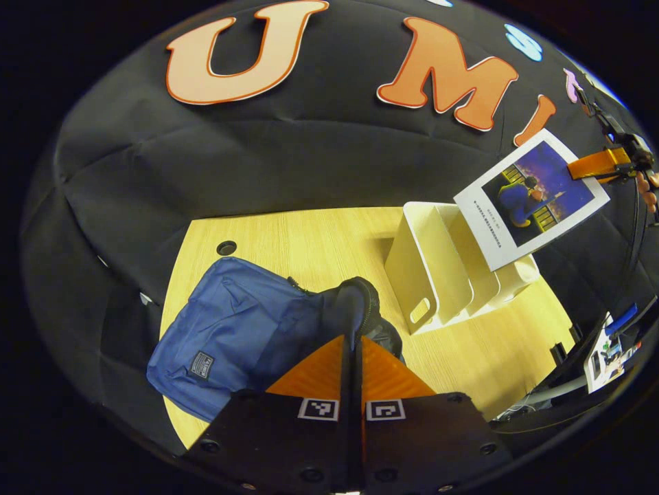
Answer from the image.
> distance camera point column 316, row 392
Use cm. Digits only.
7.6
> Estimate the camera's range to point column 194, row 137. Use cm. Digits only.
36.2
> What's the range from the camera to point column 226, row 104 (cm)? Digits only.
32.2
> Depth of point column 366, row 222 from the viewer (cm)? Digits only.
63.6
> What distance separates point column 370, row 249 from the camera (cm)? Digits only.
56.7
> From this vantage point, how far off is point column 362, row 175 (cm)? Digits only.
58.1
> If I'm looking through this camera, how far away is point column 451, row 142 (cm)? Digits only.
47.7
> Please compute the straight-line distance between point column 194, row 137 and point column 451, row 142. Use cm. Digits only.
65.1
